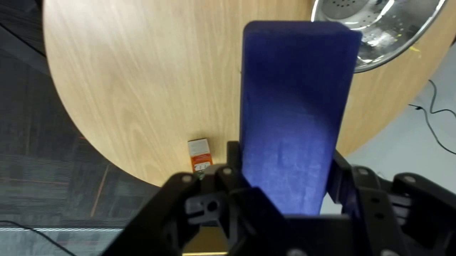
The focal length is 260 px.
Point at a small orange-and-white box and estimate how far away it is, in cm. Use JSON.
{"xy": [201, 158], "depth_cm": 61.1}
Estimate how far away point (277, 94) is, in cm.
12.6
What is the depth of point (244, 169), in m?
0.145
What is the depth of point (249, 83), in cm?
12.5
